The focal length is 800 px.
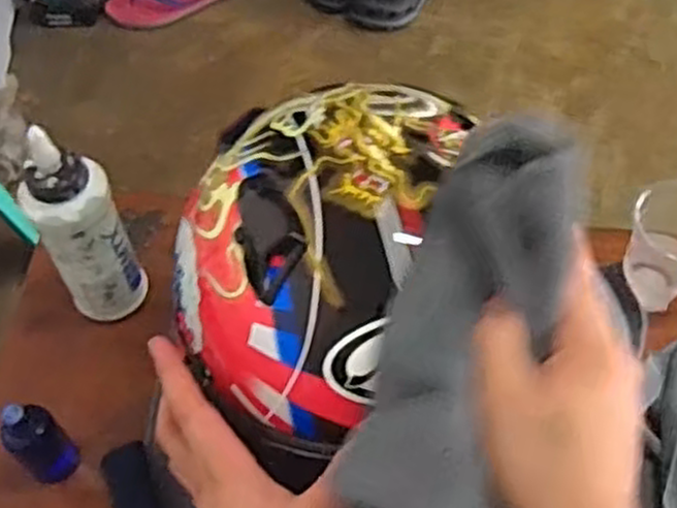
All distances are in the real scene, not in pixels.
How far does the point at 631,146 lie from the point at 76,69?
3.353 ft

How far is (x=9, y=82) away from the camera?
1384 mm

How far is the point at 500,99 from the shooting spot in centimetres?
145.5

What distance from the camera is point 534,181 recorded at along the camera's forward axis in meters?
0.364

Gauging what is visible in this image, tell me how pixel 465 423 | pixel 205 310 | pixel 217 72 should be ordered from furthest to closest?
pixel 217 72, pixel 205 310, pixel 465 423

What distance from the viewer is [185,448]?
16.78 inches

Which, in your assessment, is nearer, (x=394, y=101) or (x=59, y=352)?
(x=394, y=101)

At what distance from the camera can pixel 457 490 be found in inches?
14.05

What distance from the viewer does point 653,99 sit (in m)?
1.629

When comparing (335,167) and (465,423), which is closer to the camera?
(465,423)

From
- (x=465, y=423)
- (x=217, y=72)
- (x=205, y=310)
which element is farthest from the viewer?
(x=217, y=72)

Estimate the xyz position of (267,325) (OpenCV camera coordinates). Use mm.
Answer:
(-36, 37, 413)

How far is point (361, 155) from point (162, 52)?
116.6 centimetres

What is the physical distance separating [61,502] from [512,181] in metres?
0.414

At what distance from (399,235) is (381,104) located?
0.326ft

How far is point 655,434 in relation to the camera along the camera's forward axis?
0.594 metres

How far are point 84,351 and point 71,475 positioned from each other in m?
0.109

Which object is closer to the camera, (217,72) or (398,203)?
(398,203)

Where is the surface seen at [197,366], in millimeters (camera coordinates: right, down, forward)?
(-82, 66, 468)

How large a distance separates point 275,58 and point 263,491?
118.3cm

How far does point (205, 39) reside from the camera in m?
1.514

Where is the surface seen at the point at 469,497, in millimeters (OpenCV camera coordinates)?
(59, 110, 357)

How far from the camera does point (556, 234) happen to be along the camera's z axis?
36.8 cm
